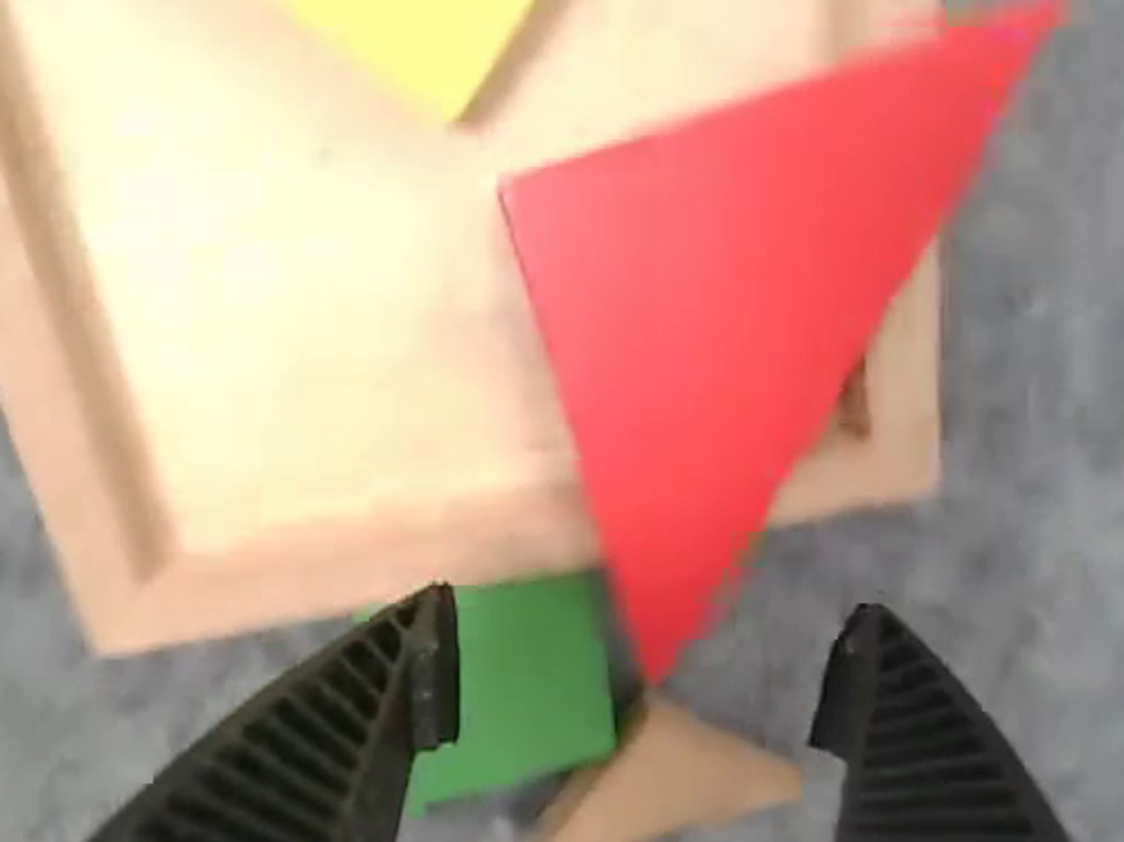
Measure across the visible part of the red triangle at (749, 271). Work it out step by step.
Physical size ≈ 4.4 cm
Edge pixels: (563, 161), (868, 341)
Size in the image = √((868 - 563)² + (341 - 161)²) = 354 px
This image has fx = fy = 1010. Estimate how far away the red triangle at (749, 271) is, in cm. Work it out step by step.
Distance from the camera = focal length × physical size / size in the image = 1010 × 4.4 / 354 = 12.6 cm
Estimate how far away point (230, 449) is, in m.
0.138
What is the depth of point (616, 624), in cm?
16.0
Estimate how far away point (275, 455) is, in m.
0.139
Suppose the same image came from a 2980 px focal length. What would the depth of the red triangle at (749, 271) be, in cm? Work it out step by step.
Distance from the camera = focal length × physical size / size in the image = 2980 × 4.4 / 354 = 37.0 cm
